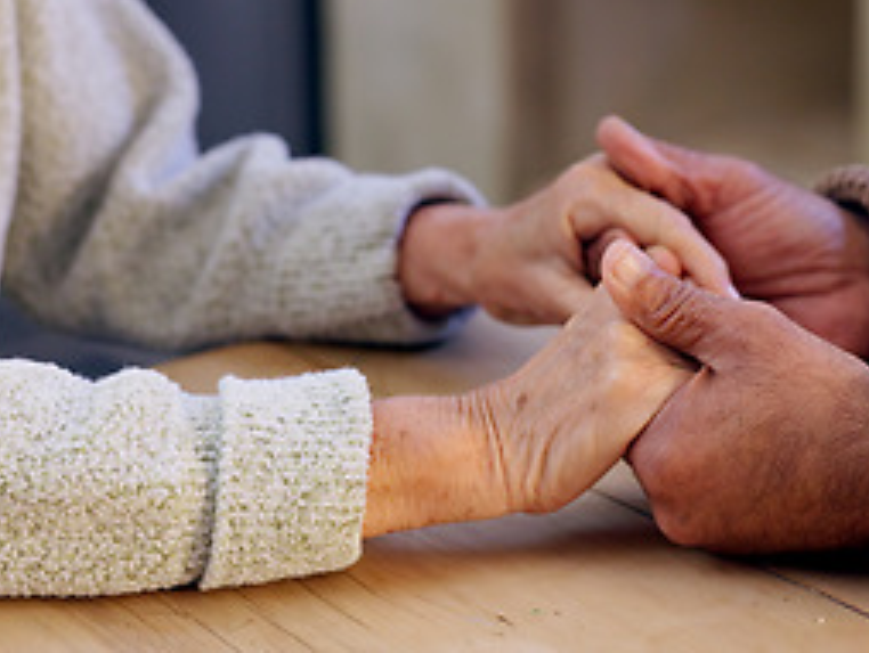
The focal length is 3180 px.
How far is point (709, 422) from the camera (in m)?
1.50
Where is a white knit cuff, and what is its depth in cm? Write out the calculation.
Position in the image: (289, 476)
Endpoints: (258, 582), (319, 374)
Span in the image = √((319 - 258)² + (582 - 374)²) = 217 px
Physical span ≈ 10.0 cm
Depth = focal length · physical span / span in the image = 3180 · 10.0 / 217 = 146.5 cm
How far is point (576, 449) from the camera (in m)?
1.52
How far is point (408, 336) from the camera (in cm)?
176.6
